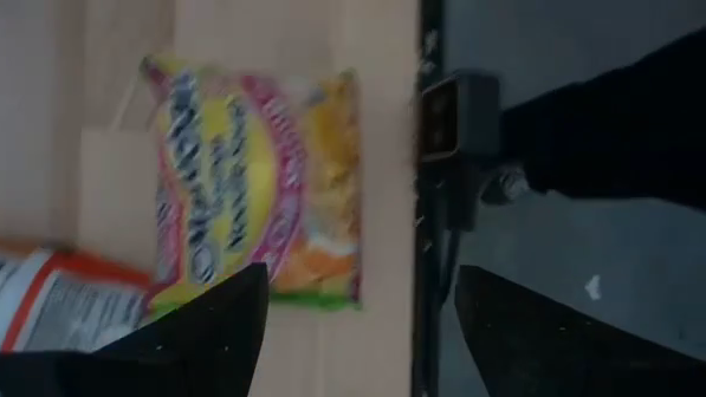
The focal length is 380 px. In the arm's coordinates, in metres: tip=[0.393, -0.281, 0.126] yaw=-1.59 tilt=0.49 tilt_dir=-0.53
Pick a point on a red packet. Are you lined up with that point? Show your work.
Red packet: pixel (37, 294)
Spot straight below the gripper: (309, 266)
Offset right in the image ≈ -0.123 m
Offset up in the image ≈ -0.011 m
Image right, in the arm's axes = (cos(yaw), sin(yaw)) = (cos(-1.59), sin(-1.59)) = (-0.019, -1.000)
Image up, in the arm's axes = (-sin(yaw), cos(yaw)) = (1.000, -0.019)
Move = offset right · image right + offset up · image up = -0.123 · (-0.019, -1.000) + (-0.011) · (1.000, -0.019) = (-0.009, 0.123) m
New position = tip + move = (0.393, -0.281) + (-0.009, 0.123) = (0.384, -0.158) m
Length of the move = √((-0.009)² + 0.123²) = 0.123 m
Lined up (within 0.02 m)? 0.123 ≥ 0.02, so no
